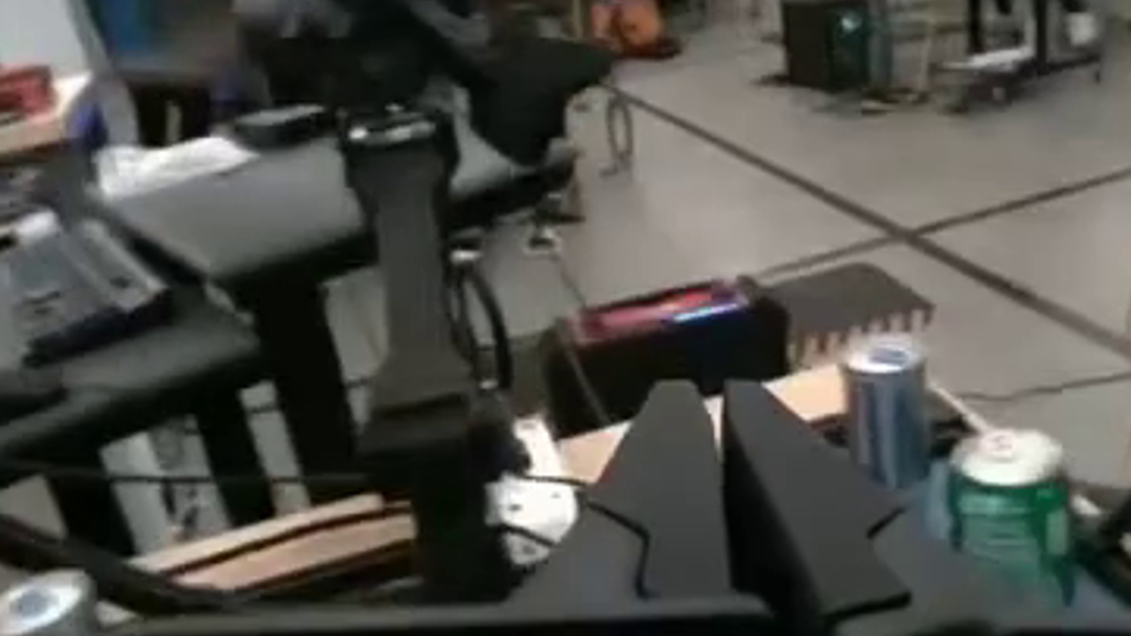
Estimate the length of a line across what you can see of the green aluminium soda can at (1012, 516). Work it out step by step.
Real span ≈ 5.9 cm
Edges: (950, 516), (1069, 516)
Span in the image = 1069 − 950 = 119 px
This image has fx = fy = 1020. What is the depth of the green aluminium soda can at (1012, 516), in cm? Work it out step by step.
Distance = focal length × real span ÷ span in the image = 1020 × 5.9 ÷ 119 = 50.6 cm
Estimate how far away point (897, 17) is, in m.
5.126
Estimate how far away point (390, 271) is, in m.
0.719
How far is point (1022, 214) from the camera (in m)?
3.397
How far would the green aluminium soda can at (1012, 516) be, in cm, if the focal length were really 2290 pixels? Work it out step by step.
Distance = focal length × real span ÷ span in the image = 2290 × 5.9 ÷ 119 = 113.5 cm
